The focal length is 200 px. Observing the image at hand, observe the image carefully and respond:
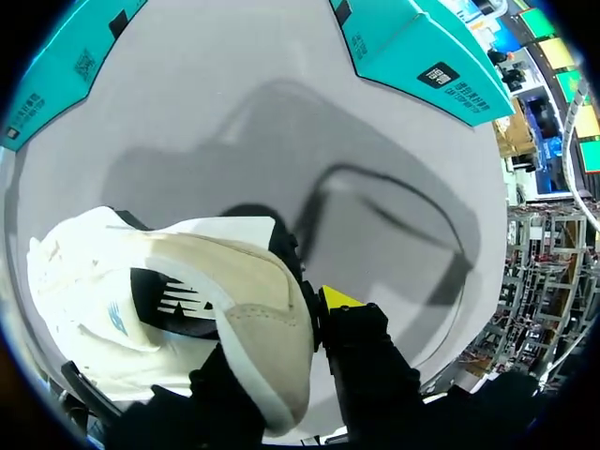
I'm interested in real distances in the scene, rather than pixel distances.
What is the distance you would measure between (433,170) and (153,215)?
372 millimetres

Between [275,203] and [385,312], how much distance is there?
0.201 meters

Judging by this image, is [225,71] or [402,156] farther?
[402,156]

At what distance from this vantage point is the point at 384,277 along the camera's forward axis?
8.89 inches

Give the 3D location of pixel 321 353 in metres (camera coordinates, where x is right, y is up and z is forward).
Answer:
(0.021, -0.169, 0.199)

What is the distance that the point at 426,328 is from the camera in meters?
0.257

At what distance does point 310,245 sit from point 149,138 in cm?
20.7

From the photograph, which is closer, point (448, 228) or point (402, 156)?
point (402, 156)

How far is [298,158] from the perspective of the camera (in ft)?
0.643

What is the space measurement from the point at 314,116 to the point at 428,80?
0.640 ft

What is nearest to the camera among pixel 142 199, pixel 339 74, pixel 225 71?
pixel 142 199

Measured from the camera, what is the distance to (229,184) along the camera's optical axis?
17.6cm

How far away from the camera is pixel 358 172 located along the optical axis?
216 millimetres

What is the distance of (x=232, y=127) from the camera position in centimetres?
17.6

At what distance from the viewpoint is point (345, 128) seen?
0.697 ft

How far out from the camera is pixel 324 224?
20.3 cm

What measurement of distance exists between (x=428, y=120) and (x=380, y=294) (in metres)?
0.290

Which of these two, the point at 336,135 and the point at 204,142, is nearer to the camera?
the point at 204,142

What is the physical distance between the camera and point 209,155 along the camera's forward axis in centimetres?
17.0

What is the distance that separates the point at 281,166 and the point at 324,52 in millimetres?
187

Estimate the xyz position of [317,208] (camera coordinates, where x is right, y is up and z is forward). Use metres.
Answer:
(0.013, 0.007, 0.201)

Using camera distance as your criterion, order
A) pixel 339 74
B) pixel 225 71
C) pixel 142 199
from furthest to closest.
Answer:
pixel 339 74 > pixel 225 71 > pixel 142 199

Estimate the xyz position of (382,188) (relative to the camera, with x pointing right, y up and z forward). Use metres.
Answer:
(0.094, 0.032, 0.226)
